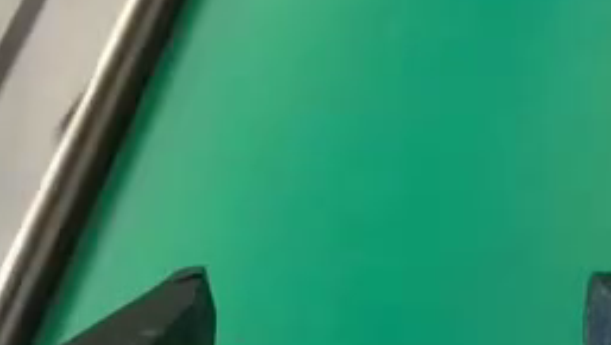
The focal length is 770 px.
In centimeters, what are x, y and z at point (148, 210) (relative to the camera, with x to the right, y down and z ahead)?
(-8.3, 2.0, 41.4)

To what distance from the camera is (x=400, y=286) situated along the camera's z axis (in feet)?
1.134

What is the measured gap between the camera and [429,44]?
399 millimetres

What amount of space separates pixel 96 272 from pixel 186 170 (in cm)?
7.1

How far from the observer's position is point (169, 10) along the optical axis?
0.471m

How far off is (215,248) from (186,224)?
2.3cm

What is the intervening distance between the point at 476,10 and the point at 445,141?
78 mm

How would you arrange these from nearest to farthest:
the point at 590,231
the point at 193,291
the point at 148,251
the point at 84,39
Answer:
the point at 193,291, the point at 590,231, the point at 148,251, the point at 84,39

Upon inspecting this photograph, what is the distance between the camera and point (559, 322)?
0.314 m

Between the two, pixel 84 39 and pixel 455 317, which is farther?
pixel 84 39

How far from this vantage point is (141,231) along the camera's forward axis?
1.342ft

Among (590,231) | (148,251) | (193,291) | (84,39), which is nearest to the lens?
(193,291)

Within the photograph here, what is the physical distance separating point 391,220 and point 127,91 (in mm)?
180

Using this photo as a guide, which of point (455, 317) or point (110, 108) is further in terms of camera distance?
point (110, 108)

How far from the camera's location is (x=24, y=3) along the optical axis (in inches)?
77.68

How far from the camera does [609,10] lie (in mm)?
371

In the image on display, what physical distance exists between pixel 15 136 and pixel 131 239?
1.489m

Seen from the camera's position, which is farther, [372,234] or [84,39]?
[84,39]

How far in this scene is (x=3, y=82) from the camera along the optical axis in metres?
1.878

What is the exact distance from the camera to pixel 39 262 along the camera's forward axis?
1.346 ft

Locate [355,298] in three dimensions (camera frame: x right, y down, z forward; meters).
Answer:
(0.023, 0.057, 0.350)

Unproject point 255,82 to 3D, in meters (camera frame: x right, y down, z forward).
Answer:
(-0.027, -0.050, 0.428)

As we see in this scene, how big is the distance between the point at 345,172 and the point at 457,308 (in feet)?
0.296
